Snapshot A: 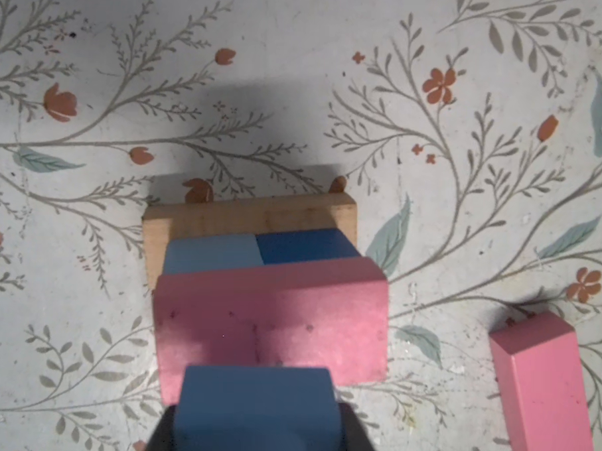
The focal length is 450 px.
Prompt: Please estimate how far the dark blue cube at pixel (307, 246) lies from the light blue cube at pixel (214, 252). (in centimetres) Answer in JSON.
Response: {"answer_cm": 3.0}

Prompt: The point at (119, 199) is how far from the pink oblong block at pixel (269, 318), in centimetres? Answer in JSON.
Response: {"answer_cm": 7.8}

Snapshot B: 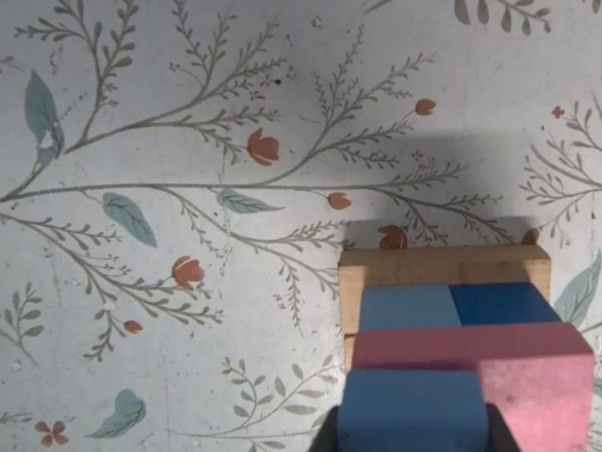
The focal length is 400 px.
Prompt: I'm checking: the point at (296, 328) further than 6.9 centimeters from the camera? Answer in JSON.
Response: {"answer": true}

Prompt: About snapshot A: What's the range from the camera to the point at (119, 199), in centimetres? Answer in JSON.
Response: {"answer_cm": 15.7}

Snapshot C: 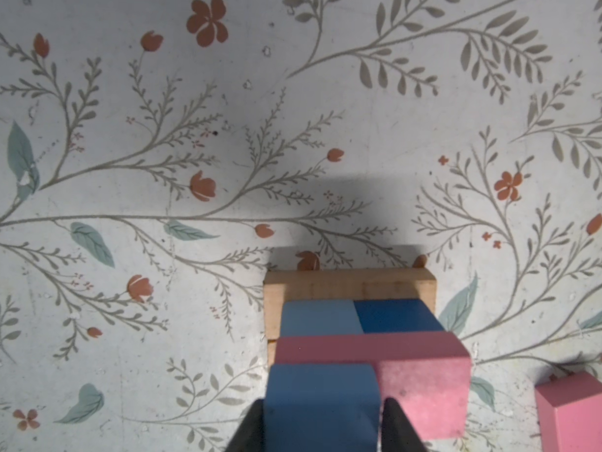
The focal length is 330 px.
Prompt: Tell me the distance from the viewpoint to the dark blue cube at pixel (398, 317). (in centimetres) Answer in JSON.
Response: {"answer_cm": 12.5}

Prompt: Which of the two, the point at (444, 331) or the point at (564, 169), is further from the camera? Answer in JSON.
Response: {"answer": "point at (564, 169)"}

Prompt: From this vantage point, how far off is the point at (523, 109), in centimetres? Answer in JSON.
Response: {"answer_cm": 13.8}

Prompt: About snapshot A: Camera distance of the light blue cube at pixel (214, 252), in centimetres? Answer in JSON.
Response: {"answer_cm": 14.0}

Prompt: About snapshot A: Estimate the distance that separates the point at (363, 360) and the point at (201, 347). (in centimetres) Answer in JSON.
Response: {"answer_cm": 4.2}

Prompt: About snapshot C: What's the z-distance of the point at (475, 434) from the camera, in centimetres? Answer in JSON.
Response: {"answer_cm": 17.3}

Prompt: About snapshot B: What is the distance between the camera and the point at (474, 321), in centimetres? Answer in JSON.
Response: {"answer_cm": 10.9}

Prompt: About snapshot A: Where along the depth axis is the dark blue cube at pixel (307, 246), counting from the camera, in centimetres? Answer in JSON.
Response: {"answer_cm": 14.6}

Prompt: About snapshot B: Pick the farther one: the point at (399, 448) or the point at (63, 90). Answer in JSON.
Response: {"answer": "point at (63, 90)"}

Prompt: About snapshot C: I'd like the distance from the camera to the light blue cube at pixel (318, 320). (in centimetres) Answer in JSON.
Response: {"answer_cm": 12.3}

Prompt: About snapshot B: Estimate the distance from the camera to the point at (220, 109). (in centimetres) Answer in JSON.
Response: {"answer_cm": 15.0}

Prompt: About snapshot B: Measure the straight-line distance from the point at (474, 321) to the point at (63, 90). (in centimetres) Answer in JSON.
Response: {"answer_cm": 15.2}

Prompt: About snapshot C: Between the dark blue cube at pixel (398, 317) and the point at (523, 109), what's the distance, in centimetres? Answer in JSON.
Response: {"answer_cm": 10.0}

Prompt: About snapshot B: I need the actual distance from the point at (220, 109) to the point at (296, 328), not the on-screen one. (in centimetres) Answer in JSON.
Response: {"answer_cm": 8.2}

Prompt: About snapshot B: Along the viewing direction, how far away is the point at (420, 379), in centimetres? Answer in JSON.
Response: {"answer_cm": 8.9}

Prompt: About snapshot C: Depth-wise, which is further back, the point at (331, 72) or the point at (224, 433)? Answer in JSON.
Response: {"answer": "point at (224, 433)"}

